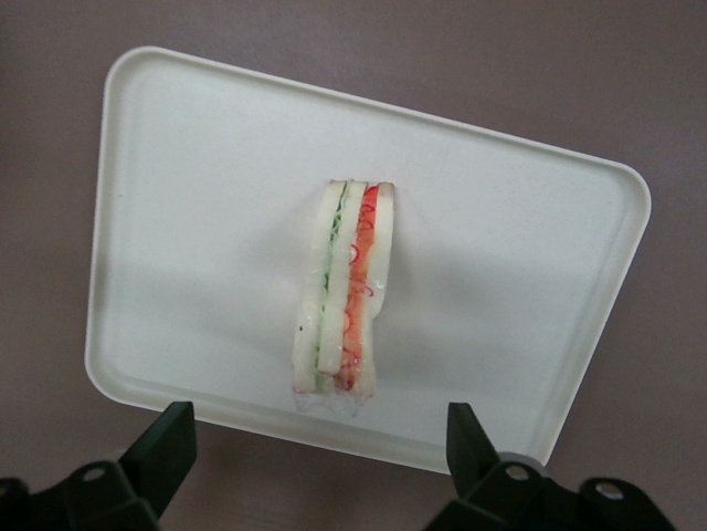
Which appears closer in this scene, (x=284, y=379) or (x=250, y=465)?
(x=284, y=379)

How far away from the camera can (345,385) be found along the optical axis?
0.832 feet

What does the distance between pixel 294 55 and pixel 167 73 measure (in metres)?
0.087

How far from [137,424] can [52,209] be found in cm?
18.4

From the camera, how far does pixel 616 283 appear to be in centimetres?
31.4

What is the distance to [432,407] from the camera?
0.346 meters

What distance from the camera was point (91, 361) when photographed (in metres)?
0.337

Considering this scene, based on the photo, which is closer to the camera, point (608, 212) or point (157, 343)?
point (608, 212)

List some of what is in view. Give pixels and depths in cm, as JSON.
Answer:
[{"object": "tray", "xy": [156, 166], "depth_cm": 30.3}]

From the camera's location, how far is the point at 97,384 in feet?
1.110

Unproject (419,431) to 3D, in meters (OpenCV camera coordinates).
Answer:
(0.052, 0.132, 0.353)

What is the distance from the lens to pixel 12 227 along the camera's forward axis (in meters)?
0.318

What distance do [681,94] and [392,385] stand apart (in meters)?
0.285

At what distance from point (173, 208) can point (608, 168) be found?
30.9 cm

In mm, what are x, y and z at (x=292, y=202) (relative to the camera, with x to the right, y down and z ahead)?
(-46, -49, 307)

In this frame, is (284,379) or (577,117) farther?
(284,379)

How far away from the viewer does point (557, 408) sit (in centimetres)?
34.3

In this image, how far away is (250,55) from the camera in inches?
11.19
